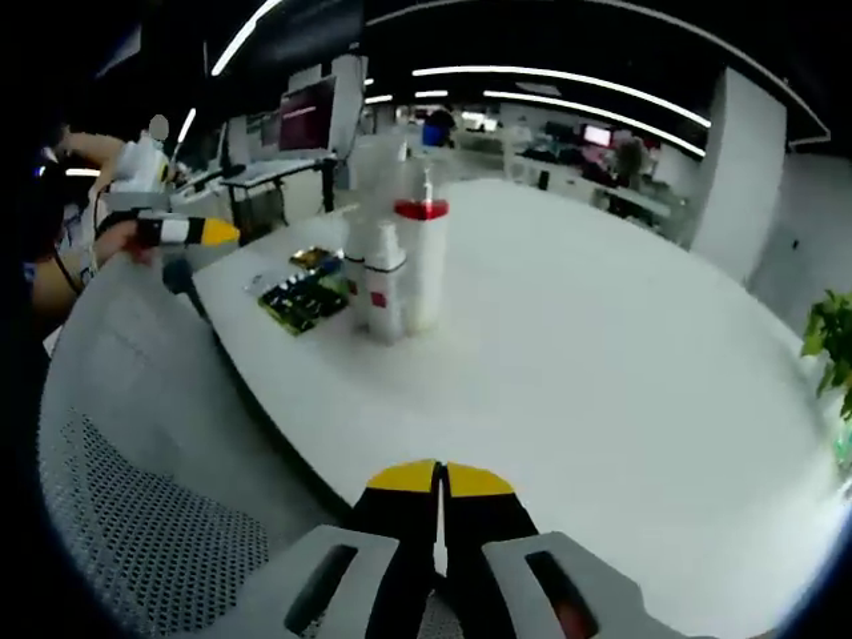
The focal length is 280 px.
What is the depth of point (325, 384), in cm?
23.0
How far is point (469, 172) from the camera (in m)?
1.977
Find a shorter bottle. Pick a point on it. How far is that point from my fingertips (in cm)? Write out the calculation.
Where the fingertips would meet: pixel (465, 446), depth: about 12.8 cm
Shorter bottle: pixel (386, 260), depth: about 21.8 cm
Ahead = object depth - fingertip depth = 21.8 - 12.8 = 9.0 cm
Right of the fingertips: about -5.6 cm
Down from the fingertips: about -11.3 cm
Total distance = sqrt(ahead^2 + right^2 + down^2) = sqrt(9.0^2 + (-5.6)^2 + (-11.3)^2) = 15.5 cm
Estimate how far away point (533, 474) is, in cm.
17.9
